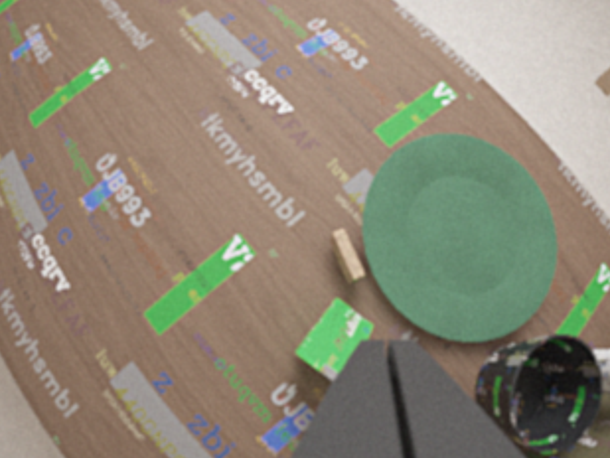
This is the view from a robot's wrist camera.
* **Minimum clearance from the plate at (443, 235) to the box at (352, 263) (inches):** 0.5
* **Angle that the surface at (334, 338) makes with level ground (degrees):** 53
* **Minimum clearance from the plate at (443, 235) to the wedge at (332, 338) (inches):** 1.3
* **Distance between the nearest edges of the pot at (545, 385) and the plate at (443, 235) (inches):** 0.5
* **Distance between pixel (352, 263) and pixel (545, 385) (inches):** 11.7
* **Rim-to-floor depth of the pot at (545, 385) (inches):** 3.8
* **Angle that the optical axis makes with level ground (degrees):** 74
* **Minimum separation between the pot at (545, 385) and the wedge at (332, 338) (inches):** 5.5
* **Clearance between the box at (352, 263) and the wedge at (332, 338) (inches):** 0.8
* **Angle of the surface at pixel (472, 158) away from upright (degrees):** 77
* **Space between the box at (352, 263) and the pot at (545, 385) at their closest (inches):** 6.9
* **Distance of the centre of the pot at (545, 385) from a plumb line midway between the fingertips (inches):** 9.8
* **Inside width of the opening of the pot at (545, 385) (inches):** 4.7
